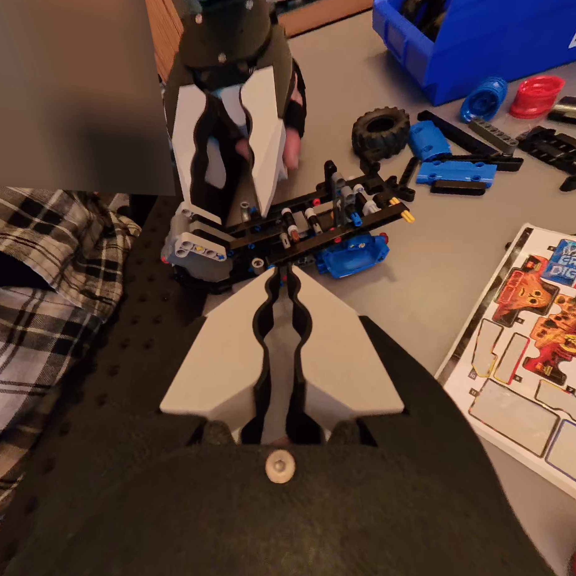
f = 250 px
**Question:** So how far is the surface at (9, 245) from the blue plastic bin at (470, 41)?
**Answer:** 0.391 metres

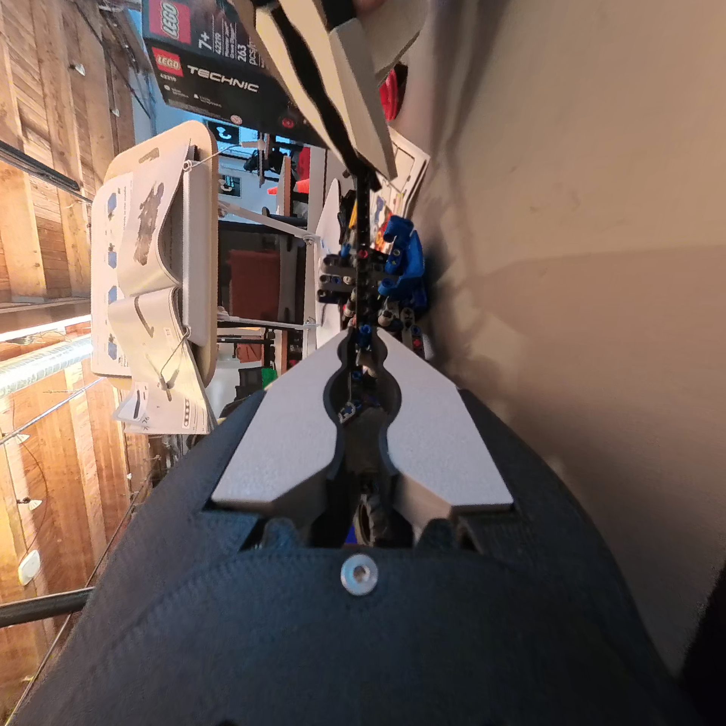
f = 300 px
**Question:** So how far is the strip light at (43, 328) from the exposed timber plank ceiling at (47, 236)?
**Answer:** 2.286 metres

